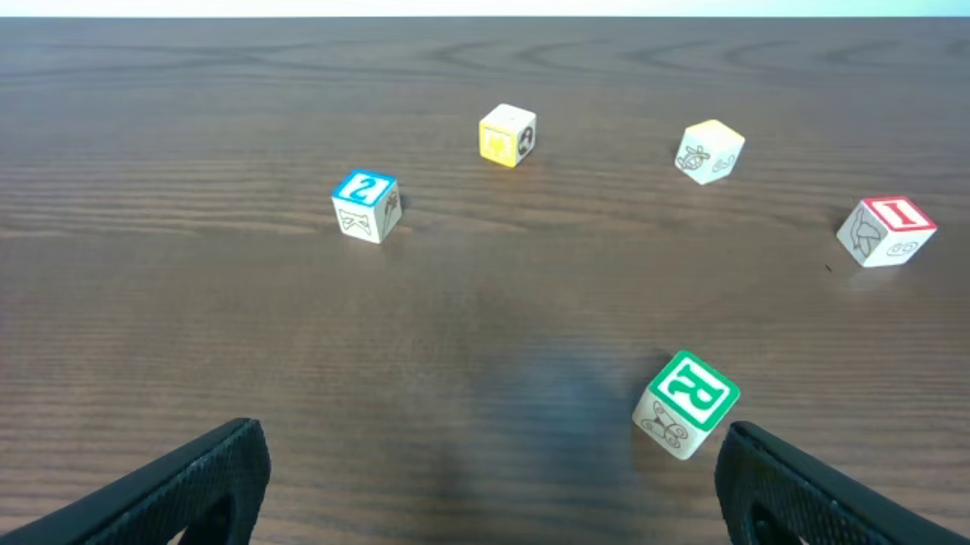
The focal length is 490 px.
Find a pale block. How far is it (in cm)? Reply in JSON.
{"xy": [366, 196], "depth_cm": 28.7}
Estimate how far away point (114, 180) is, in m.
0.346
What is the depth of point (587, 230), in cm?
31.6
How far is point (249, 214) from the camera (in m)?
0.323
